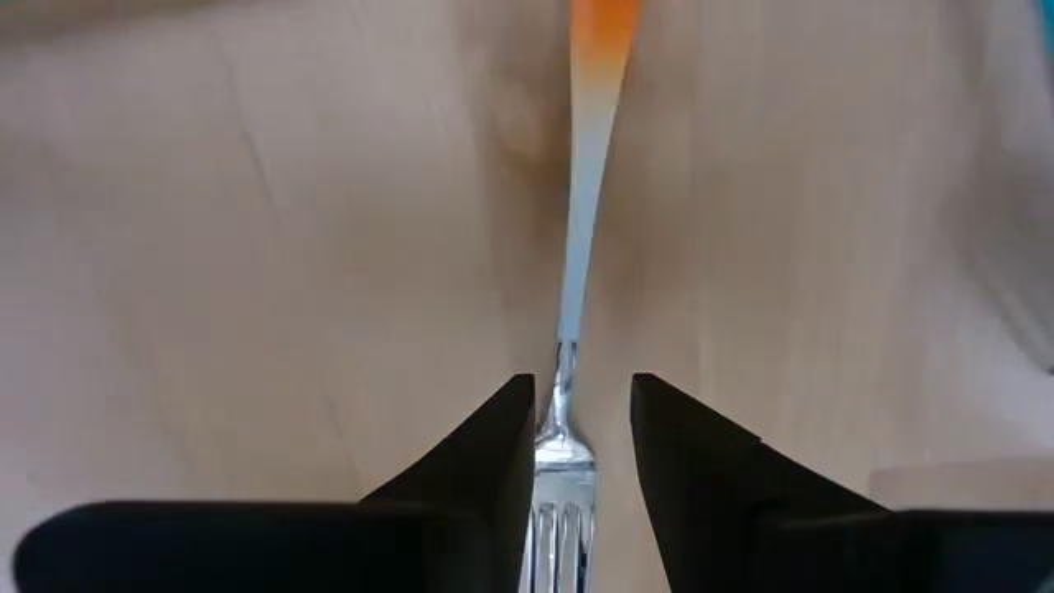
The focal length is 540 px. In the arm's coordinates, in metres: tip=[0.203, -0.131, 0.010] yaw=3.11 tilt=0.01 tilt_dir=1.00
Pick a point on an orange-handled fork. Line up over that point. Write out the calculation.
Orange-handled fork: at (575, 282)
Going straight down, the gripper lands at: (573, 343)
Offset right in the image ~ 0.000 m
Offset up in the image ~ 0.016 m
Image right, in the arm's axes = (cos(yaw), sin(yaw)) = (cos(3.11), sin(3.11)) = (-1.000, 0.032)
Image up, in the arm's axes = (-sin(yaw), cos(yaw)) = (-0.032, -1.000)
Move = offset right * image right + offset up * image up = 0.000 * (-1.000, 0.032) + 0.016 * (-0.032, -1.000) = (-0.001, -0.016) m
Target = tip + move = (0.203, -0.131) + (-0.001, -0.016) = (0.202, -0.147) m
Distance to move = sqrt((-0.001)**2 + (-0.016)**2) = 0.016 m
Lined up before the move (within 0.02 m)? 0.016 < 0.02, so yes
